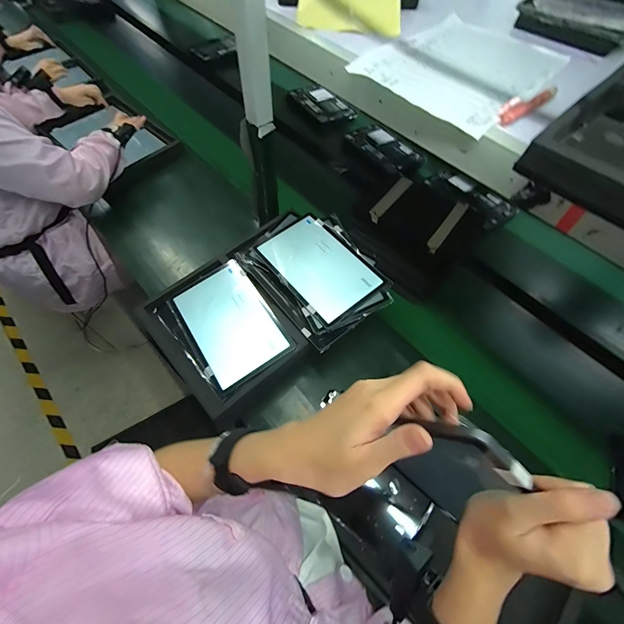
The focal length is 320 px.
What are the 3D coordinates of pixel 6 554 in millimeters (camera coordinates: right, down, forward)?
(-168, 134, 176)

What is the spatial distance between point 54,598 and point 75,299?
1.178 metres

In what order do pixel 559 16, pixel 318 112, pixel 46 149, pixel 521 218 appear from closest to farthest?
1. pixel 559 16
2. pixel 46 149
3. pixel 521 218
4. pixel 318 112

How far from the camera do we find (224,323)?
0.648 meters

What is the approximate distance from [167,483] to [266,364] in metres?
0.310

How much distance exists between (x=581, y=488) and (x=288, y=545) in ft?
1.081

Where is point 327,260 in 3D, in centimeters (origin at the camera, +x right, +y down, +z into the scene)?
(3.4, -11.2, 68.8)

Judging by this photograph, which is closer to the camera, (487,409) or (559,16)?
(559,16)

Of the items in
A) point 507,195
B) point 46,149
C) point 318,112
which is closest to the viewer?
point 507,195

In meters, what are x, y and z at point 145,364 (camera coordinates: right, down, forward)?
(-0.789, 0.250, 1.510)

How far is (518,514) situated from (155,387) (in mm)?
1534

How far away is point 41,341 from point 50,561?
1.959 meters

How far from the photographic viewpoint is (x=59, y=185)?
0.815m

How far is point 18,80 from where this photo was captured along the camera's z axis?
3.697 ft

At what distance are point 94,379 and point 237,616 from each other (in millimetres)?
1674

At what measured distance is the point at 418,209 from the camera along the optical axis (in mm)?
1045

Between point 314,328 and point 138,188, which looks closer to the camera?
point 314,328

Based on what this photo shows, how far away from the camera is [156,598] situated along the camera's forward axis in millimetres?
207

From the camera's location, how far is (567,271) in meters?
0.993

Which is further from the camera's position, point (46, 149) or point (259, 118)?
point (46, 149)

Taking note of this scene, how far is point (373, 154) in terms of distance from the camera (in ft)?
3.586

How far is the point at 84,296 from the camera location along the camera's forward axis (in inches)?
44.64

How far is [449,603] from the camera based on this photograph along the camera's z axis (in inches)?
10.36
